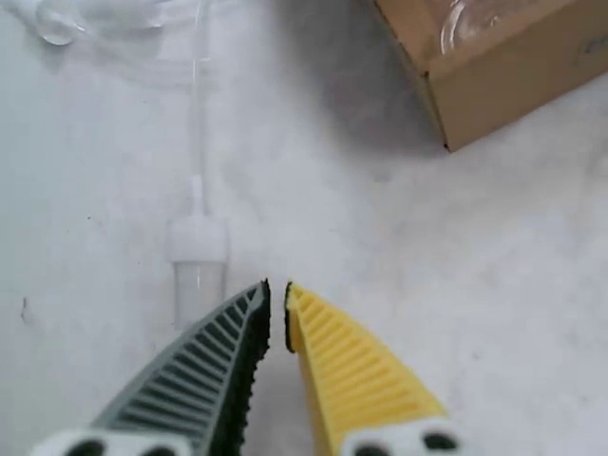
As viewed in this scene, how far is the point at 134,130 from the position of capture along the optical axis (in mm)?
225

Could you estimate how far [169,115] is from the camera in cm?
21.5

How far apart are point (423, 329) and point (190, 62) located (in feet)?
0.546

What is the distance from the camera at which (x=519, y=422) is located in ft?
0.419

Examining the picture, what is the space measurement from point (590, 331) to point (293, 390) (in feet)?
0.331

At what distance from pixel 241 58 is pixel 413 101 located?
0.281 ft

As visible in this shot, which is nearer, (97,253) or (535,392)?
(535,392)

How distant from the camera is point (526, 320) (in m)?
0.132

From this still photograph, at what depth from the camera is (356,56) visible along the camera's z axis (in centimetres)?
17.1

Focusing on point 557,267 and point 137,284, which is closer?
point 557,267

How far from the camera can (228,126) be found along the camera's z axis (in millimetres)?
196

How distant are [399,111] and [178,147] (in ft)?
0.355

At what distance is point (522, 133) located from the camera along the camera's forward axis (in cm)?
14.1

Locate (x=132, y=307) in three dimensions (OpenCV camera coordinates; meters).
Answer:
(-0.082, 0.037, 0.206)

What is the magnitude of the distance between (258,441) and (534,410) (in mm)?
98

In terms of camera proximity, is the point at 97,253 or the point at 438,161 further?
the point at 97,253

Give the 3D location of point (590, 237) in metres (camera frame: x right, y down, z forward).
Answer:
(0.085, 0.002, 0.128)

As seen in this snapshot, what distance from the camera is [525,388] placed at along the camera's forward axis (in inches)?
5.09

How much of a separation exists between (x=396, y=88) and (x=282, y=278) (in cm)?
8.5

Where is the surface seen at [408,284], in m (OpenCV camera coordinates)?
(0.036, 0.019, 0.149)

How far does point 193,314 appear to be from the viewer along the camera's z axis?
189mm
